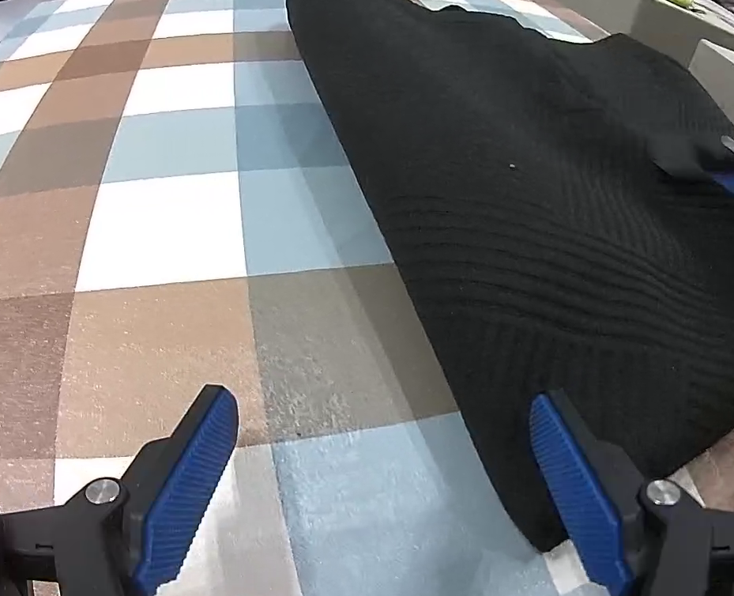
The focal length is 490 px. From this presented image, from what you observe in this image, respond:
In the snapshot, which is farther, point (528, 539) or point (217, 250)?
point (217, 250)

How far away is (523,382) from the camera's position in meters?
0.152

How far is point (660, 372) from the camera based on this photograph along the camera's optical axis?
0.159 meters

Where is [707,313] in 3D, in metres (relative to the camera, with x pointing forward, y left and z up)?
(0.182, -0.154, -0.010)

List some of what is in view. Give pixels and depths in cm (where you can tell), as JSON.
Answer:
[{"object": "checked table cover", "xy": [95, 209], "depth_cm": 20.2}, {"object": "black ribbed knit garment", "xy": [539, 179]}]

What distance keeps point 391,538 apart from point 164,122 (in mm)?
247

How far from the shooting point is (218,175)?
229 mm

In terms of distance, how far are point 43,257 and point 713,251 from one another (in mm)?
323

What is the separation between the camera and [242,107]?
27.5cm

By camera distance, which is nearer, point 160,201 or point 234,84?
point 160,201

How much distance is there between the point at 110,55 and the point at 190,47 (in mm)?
68

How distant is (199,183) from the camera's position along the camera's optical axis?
0.731 feet

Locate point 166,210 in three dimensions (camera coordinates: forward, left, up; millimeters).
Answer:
(208, 92, 39)

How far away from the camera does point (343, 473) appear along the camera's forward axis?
0.468 feet

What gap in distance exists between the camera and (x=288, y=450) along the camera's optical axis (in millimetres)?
145

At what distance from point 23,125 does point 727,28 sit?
145.8cm

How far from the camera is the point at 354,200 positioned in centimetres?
22.8
